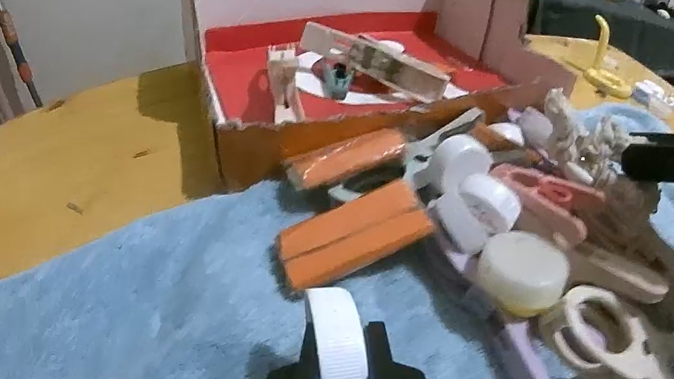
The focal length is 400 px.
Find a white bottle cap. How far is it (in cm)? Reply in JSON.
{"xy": [337, 350], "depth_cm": 9.5}
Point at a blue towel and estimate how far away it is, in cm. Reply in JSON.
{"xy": [95, 354], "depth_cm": 14.8}
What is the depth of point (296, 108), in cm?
25.0
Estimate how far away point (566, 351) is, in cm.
14.5
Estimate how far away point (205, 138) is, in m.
0.268
